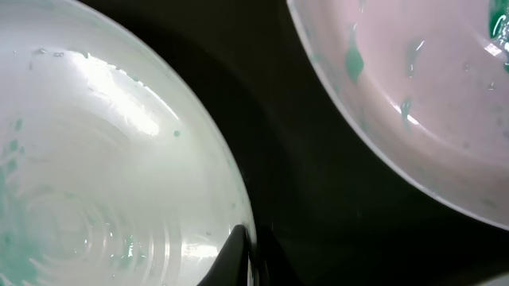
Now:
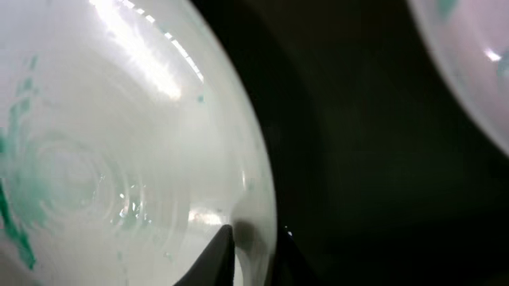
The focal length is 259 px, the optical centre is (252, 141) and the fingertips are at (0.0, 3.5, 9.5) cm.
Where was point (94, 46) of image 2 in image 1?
[74, 101]
